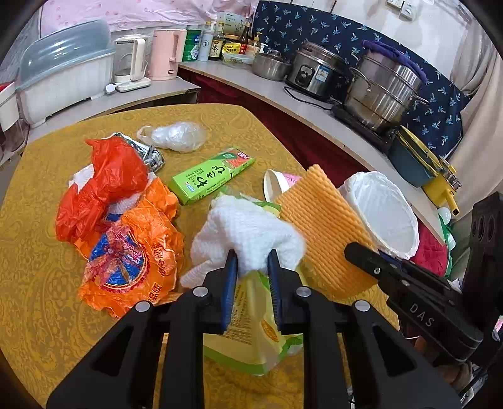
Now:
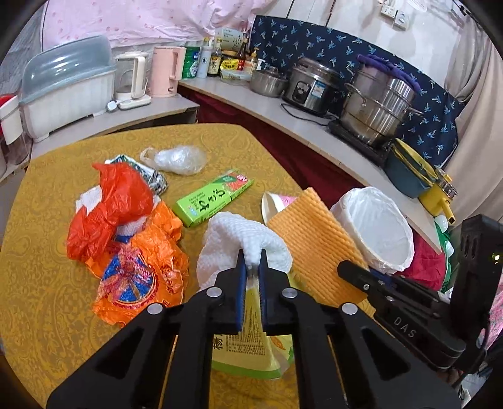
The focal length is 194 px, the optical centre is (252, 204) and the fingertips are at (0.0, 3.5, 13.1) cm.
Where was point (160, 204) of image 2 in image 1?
[156, 180]
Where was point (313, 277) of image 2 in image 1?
[319, 260]
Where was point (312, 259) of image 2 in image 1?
[318, 240]
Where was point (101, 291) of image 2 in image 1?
[87, 273]
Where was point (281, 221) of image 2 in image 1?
[287, 200]
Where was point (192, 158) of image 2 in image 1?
[191, 133]
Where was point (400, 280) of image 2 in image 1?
[410, 266]
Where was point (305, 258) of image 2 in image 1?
[311, 238]
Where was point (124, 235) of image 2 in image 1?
[115, 213]
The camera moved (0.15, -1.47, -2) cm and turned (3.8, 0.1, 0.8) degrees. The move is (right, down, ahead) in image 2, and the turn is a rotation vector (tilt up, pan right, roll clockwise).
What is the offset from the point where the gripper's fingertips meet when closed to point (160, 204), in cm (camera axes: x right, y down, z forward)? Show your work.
Same point in image 1: (156, 180)
Lens distortion: too large to triangulate
Depth ≈ 26.7 cm
Right of the camera ≈ -13.7 cm
Down from the camera ≈ 0.0 cm
From the fingertips = (right, down, depth) − fingertips = (-13.7, 0.0, 26.7) − (0.0, 3.5, 13.1) = (-13.7, -3.5, 13.6) cm
Would the fingertips close on that exact spot? no
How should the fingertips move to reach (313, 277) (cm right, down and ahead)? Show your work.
Same point in image 1: (319, 260)
Lens distortion: too large to triangulate
Depth ≈ 19.1 cm
Right of the camera ≈ 6.6 cm
Down from the camera ≈ 7.9 cm
From the fingertips = (right, down, depth) − fingertips = (6.6, 7.9, 19.1) − (0.0, 3.5, 13.1) = (6.6, 4.4, 6.0) cm
Would the fingertips close on that exact spot? no
